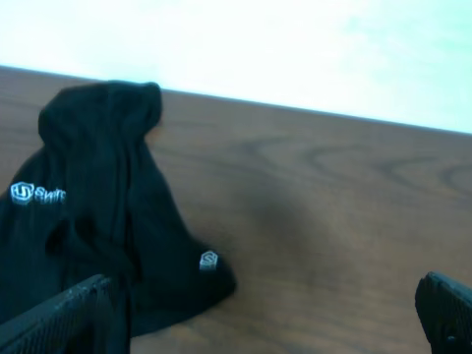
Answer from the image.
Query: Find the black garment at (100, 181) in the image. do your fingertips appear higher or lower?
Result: Lower.
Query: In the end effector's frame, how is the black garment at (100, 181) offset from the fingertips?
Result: Left 19.1 cm; down 9.2 cm; forward 25.4 cm.
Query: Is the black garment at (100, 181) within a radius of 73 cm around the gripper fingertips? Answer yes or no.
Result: Yes.
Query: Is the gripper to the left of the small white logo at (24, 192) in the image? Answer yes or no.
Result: No.
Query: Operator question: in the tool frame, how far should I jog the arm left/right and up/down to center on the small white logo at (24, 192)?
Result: Left 27.4 cm; down 9.9 cm.
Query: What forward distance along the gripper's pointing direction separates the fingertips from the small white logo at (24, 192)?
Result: Roughly 24.0 cm.
